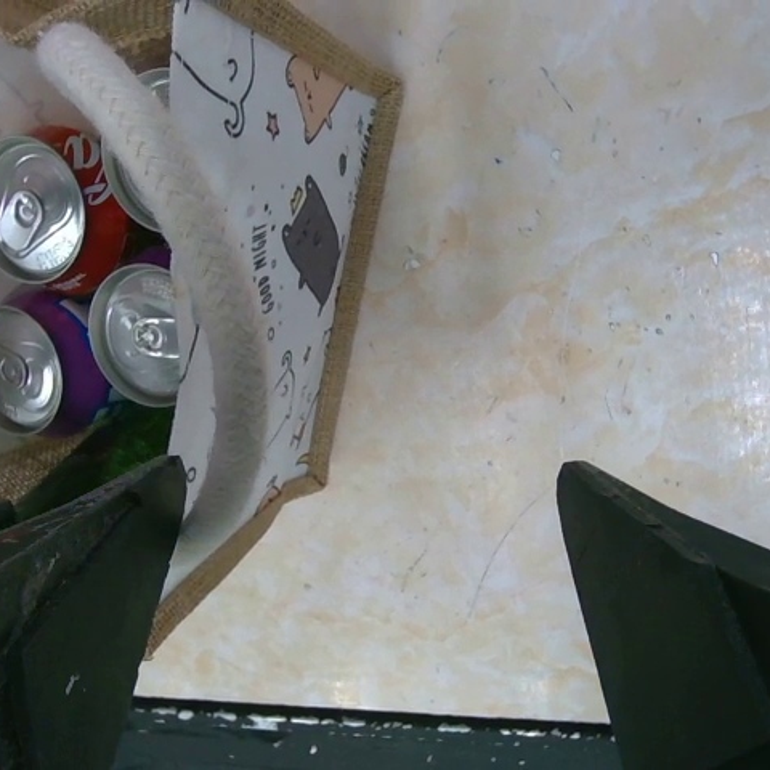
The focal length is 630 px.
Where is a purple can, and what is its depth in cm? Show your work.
Pixel: (37, 380)
Opposite edges: (9, 298), (60, 435)
Size in pixels = √((60 − 9)² + (435 − 298)²) = 146 px
True size ≈ 5.9 cm
Depth = focal length × true size / size in pixels = 630 × 5.9 / 146 = 25.5 cm
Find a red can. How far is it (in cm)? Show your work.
Pixel: (47, 215)
Opposite edges: (17, 137), (80, 296)
Size in pixels = √((80 − 17)² + (296 − 137)²) = 171 px
True size ≈ 6.2 cm
Depth = focal length × true size / size in pixels = 630 × 6.2 / 171 = 22.8 cm
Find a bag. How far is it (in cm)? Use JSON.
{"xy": [262, 169], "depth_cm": 20.9}
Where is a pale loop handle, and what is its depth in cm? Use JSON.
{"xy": [79, 63], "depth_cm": 9.8}
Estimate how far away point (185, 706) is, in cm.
43.3
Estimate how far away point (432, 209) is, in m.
0.31
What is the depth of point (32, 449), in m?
0.29
